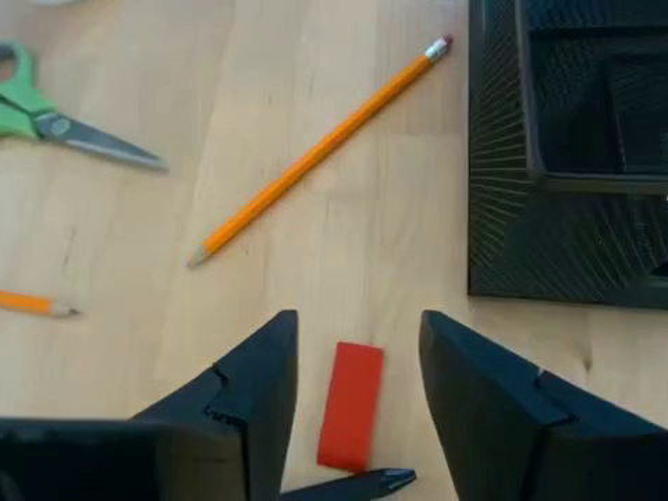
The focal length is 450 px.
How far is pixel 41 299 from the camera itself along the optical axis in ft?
0.737

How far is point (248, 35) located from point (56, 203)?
6.25 inches

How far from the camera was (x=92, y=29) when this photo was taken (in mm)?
311

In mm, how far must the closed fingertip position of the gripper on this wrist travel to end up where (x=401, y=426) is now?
97

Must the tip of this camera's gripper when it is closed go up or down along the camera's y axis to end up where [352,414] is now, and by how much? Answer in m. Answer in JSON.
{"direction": "down", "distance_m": 0.047}

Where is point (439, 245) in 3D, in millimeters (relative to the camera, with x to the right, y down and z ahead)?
(49, -2, 217)

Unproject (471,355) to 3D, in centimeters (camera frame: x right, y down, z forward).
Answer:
(2.5, 1.9, 8.2)

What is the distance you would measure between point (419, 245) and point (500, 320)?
1.93 inches

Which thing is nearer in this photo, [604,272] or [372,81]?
[604,272]

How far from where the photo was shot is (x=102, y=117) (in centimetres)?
27.5

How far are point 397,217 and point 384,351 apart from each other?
66 millimetres

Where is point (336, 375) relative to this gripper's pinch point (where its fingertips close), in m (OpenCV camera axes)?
(-0.003, 0.033, 0.083)

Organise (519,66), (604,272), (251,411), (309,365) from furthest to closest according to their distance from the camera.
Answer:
1. (309,365)
2. (604,272)
3. (519,66)
4. (251,411)

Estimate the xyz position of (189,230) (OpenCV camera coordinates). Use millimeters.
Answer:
(-77, -11, 235)

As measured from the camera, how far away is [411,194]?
0.754ft

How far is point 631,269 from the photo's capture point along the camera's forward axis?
16.0 cm

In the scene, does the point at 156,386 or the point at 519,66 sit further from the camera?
the point at 156,386

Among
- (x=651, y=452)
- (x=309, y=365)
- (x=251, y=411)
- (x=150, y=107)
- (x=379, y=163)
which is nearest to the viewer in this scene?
(x=651, y=452)

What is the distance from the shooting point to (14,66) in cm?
30.4

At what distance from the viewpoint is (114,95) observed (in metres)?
0.282

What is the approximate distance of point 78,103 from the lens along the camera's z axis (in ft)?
0.928

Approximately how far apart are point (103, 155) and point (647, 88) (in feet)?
0.940

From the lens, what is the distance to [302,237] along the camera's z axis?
0.226m

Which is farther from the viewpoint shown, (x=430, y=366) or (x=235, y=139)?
(x=235, y=139)

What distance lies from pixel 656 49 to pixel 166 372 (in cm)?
25.7

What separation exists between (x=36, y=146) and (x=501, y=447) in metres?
0.310

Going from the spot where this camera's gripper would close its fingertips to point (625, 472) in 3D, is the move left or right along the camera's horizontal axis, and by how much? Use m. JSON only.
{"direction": "right", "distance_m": 0.023}
